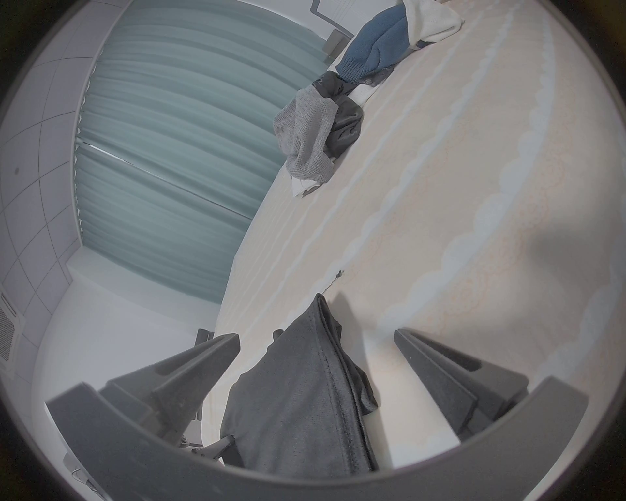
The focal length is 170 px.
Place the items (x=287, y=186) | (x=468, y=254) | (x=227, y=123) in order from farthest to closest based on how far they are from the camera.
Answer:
(x=227, y=123) → (x=287, y=186) → (x=468, y=254)

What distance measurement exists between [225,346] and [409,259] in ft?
0.396

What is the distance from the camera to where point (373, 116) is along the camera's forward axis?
21.7cm

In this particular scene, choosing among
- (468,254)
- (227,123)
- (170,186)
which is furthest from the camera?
(170,186)

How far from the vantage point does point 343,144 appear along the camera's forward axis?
243 millimetres

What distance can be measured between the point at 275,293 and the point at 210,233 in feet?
5.547

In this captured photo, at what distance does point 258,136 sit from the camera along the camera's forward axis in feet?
3.792

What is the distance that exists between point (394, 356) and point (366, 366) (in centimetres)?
2.3

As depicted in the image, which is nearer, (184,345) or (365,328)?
(365,328)

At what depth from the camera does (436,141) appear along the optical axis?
0.106 m

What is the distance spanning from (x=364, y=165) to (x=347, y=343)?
0.194m

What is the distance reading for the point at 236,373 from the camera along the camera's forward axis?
1.024ft

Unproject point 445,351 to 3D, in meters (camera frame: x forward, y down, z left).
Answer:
(0.061, 0.048, -0.064)

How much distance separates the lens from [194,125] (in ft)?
3.215

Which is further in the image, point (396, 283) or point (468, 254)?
point (396, 283)

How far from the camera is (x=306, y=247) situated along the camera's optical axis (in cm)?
24.1

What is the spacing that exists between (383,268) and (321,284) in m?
0.075

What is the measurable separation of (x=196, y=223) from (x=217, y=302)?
1.366 metres

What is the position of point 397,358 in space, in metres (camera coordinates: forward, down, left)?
(0.082, 0.063, -0.050)

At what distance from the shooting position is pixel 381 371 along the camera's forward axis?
0.282 feet

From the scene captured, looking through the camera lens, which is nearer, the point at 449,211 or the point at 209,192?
the point at 449,211

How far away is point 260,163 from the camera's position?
1.295m

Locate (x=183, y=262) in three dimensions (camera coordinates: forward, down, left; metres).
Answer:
(1.766, 0.146, 1.596)
